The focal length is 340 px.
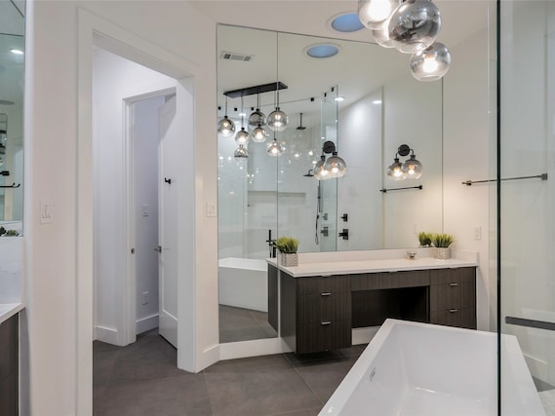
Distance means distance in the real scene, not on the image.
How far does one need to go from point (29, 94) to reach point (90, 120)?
0.35 metres

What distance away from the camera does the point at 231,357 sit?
9.86 feet

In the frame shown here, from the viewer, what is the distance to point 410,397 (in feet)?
7.57

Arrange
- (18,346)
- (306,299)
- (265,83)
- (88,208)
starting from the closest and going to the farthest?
(18,346) < (88,208) < (306,299) < (265,83)

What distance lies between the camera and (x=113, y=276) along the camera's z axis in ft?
10.9

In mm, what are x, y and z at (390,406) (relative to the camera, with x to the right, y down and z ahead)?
(676, 1190, 2058)

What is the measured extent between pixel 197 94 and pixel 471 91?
257 cm

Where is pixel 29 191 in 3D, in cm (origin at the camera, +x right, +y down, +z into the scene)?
(-123, -8, 169)

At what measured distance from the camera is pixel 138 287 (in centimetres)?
359

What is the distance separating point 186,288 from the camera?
2.78 m

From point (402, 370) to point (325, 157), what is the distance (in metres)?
1.84

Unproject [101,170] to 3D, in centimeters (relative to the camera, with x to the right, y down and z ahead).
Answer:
(-175, -38, 338)

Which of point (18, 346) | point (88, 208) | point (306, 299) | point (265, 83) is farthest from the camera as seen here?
point (265, 83)

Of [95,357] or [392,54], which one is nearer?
[95,357]

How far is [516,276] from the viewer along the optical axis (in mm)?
1112

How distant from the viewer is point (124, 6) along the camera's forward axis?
2.23m

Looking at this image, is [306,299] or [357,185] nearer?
[306,299]

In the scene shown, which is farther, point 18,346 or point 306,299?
point 306,299

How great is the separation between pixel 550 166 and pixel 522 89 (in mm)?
306

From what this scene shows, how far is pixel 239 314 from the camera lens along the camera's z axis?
320 cm

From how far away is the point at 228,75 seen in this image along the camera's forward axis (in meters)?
3.12

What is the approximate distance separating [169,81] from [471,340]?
311cm

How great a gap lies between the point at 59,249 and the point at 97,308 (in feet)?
6.01
